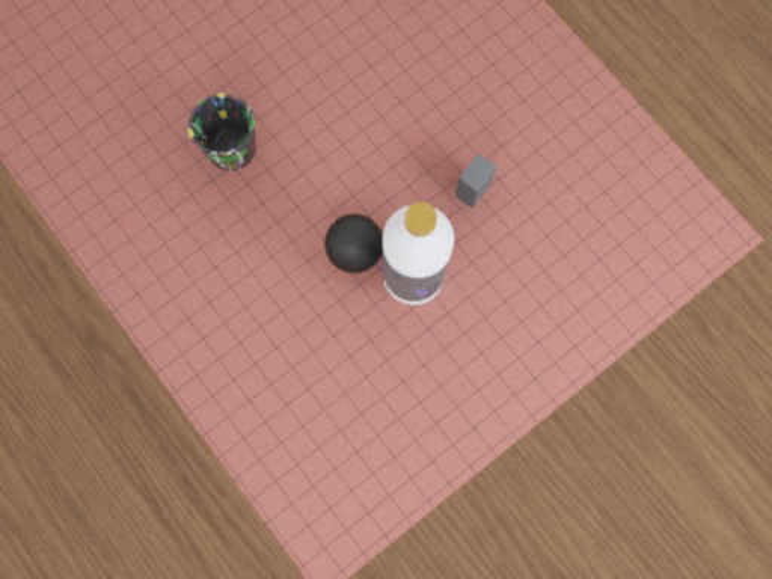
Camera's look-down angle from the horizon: 77°
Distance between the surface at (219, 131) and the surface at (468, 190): 30 centimeters
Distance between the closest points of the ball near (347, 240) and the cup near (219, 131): 13 centimeters
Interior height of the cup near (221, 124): 6 centimeters
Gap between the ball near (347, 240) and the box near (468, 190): 10 centimeters
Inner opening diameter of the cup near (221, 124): 7 centimeters
